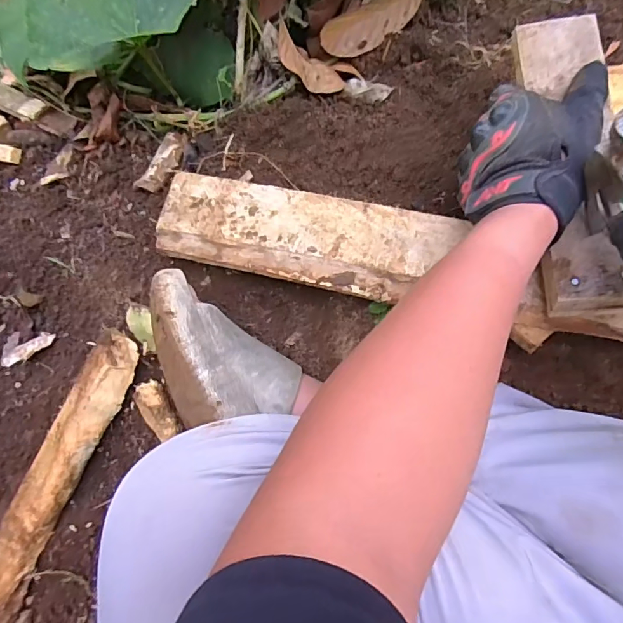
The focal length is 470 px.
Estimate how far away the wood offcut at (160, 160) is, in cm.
55.9
